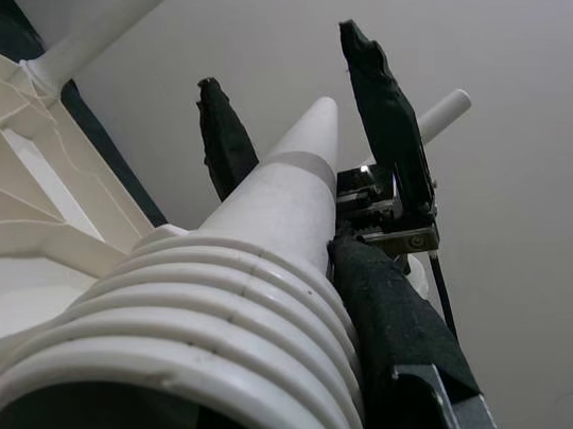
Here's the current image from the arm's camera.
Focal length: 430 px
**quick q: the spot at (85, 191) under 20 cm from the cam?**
No.

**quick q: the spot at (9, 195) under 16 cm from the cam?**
No.

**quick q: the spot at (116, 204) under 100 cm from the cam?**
Yes.

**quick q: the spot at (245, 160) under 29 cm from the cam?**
Yes.

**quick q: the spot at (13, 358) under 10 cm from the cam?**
Yes.

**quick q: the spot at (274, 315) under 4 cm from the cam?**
No.

